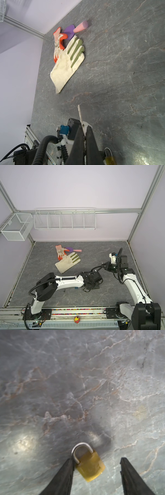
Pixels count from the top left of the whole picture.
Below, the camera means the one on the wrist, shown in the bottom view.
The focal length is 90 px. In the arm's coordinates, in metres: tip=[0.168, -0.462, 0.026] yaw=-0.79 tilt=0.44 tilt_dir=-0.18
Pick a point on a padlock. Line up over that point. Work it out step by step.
Padlock: at (90, 467)
Where the gripper would land: (93, 463)
Offset right in the picture ~ -0.004 m
Offset up in the picture ~ -0.003 m
Picture right, in the arm's axes = (cos(yaw), sin(yaw)) = (cos(-0.79), sin(-0.79)) = (0.704, -0.710)
Picture up, in the arm's axes = (-sin(yaw), cos(yaw)) = (0.710, 0.704)
Move = offset right * picture right + offset up * picture up = -0.004 * (0.704, -0.710) + (-0.003) * (0.710, 0.704) = (-0.005, 0.001) m
New position = tip + move = (0.168, -0.462) + (-0.005, 0.001) = (0.163, -0.461) m
Distance to move = sqrt((-0.005)**2 + 0.001**2) = 0.005 m
Lined up before the move (within 0.02 m)? 0.005 < 0.02, so yes
